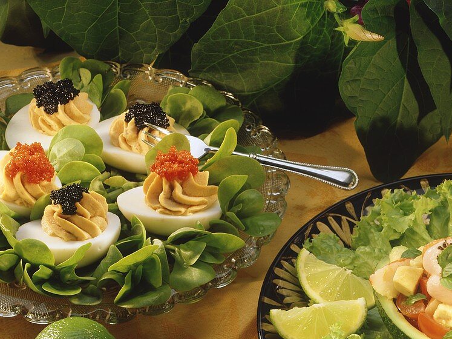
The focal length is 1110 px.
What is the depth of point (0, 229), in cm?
68.5
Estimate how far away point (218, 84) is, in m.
0.815
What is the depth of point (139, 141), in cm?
76.7
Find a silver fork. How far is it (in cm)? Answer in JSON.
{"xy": [278, 164], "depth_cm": 76.0}
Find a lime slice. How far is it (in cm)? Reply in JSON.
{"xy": [318, 321], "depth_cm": 63.2}
